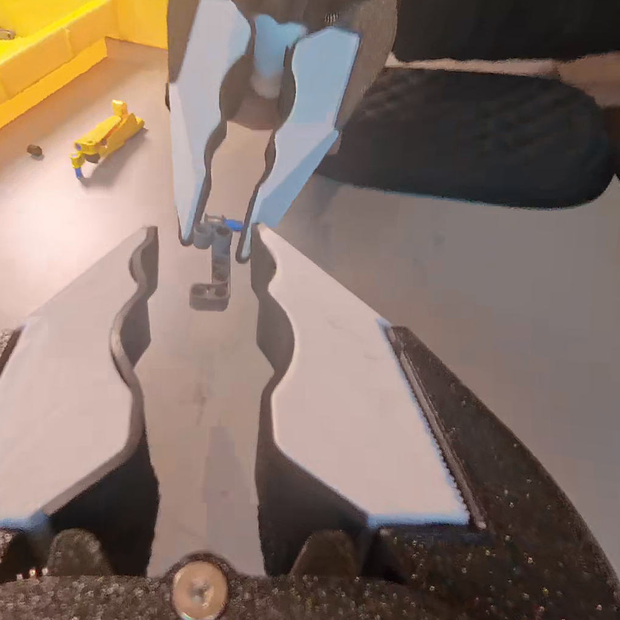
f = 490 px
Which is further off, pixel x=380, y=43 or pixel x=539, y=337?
pixel x=539, y=337

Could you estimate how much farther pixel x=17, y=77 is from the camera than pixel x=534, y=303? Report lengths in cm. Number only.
5.7

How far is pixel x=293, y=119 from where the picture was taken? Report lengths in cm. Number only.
19.4

